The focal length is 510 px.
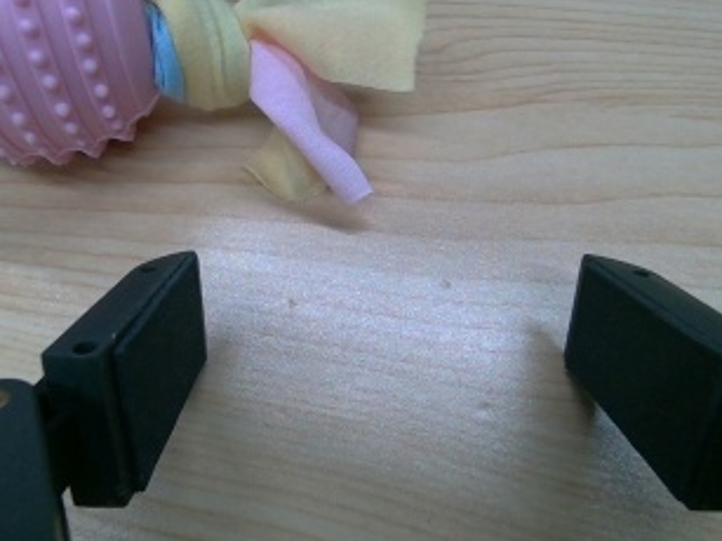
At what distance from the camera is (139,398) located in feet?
0.216

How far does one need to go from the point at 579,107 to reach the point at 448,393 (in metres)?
0.087

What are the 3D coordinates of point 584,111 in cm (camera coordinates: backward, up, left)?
(-13.5, 4.2, -5.9)

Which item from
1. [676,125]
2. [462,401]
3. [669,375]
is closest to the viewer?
[669,375]

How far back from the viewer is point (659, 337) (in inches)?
2.77

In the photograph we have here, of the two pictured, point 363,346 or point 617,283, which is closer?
point 617,283

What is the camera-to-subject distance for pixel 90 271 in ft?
0.358

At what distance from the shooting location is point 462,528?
8.9 centimetres

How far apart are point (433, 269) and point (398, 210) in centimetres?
1.7

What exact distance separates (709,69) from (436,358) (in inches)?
4.64

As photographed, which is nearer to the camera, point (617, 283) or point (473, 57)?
point (617, 283)

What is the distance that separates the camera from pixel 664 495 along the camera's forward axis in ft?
0.301

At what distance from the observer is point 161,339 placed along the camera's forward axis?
0.072m

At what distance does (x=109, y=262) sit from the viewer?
111 mm

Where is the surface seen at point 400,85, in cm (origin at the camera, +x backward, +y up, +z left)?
(-10.8, 3.9, -0.8)

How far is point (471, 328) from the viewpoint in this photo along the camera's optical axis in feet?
0.347

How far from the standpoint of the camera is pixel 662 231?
118 millimetres

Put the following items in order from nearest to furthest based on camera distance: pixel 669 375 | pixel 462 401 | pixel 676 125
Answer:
pixel 669 375
pixel 462 401
pixel 676 125

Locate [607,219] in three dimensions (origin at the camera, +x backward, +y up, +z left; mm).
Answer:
(-119, 12, -57)

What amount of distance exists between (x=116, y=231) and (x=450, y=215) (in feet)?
0.251

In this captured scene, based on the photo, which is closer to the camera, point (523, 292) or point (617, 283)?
point (617, 283)

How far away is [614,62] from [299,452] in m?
0.134

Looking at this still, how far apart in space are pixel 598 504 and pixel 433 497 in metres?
0.029
